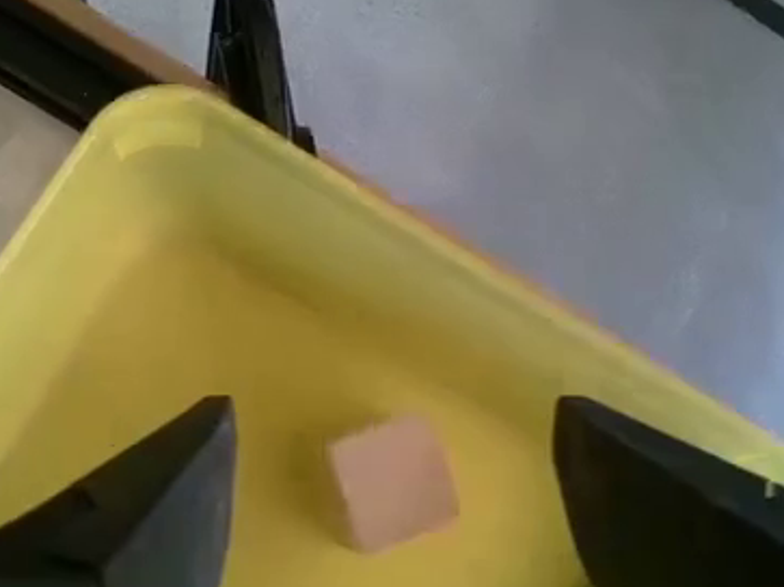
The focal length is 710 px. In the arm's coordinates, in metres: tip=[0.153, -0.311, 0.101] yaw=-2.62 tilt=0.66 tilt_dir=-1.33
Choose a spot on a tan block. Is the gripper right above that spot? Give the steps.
Tan block: pixel (392, 482)
Going straight down, the gripper lands at: (283, 473)
Offset right in the image ≈ 0.022 m
Offset up in the image ≈ -0.004 m
Image right, in the arm's axes = (cos(yaw), sin(yaw)) = (cos(-2.62), sin(-2.62)) = (-0.867, -0.498)
Image up, in the arm's axes = (-sin(yaw), cos(yaw)) = (0.498, -0.867)
Move = offset right · image right + offset up · image up = 0.022 · (-0.867, -0.498) + (-0.004) · (0.498, -0.867) = (-0.021, -0.007) m
Goal = tip + move = (0.153, -0.311) + (-0.021, -0.007) = (0.132, -0.318) m
Distance to move = √((-0.021)² + (-0.007)²) = 0.022 m
Lined up (within 0.02 m)? 0.022 ≥ 0.02, so no
